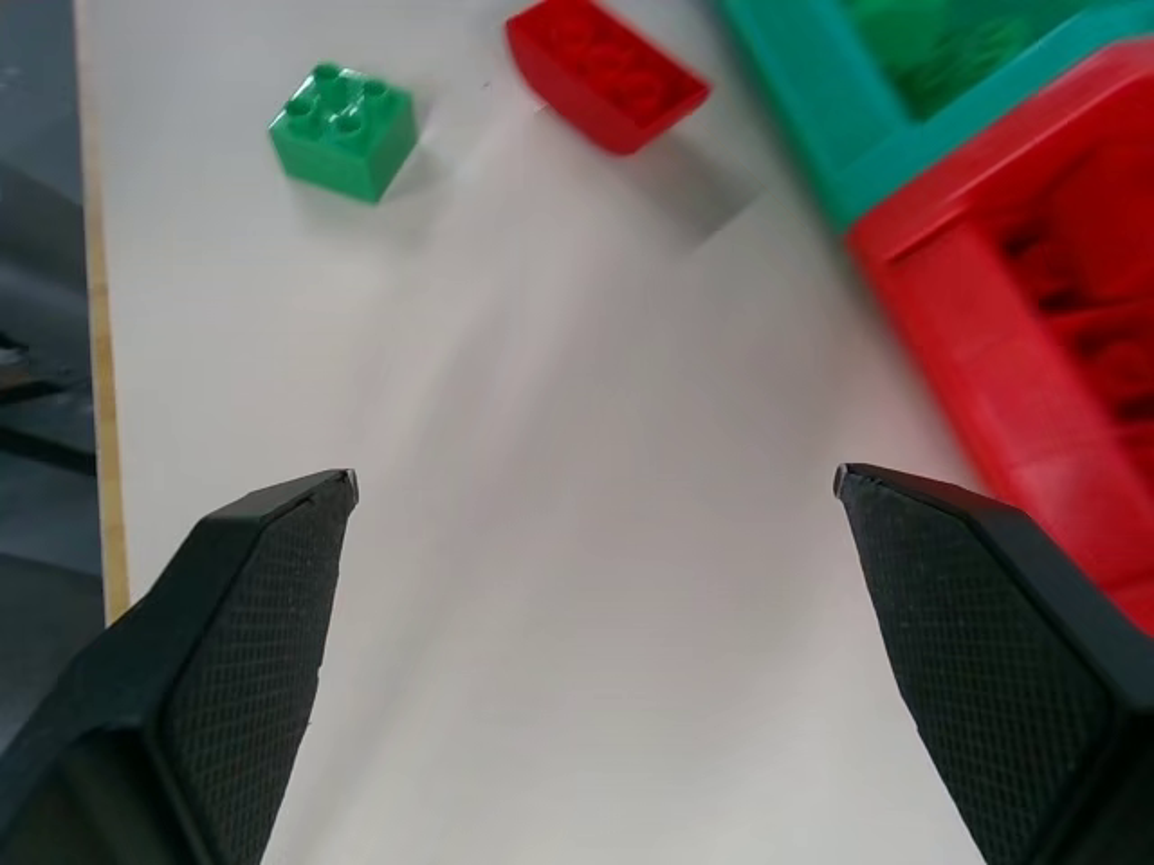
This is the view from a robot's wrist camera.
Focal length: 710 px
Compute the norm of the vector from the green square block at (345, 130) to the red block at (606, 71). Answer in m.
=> Straight line: 0.084 m.
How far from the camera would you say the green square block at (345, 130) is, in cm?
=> It's 21.3 cm away.
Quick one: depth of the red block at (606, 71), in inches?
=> Around 8.8 in.
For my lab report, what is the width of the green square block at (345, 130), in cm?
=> The green square block at (345, 130): about 4.0 cm.
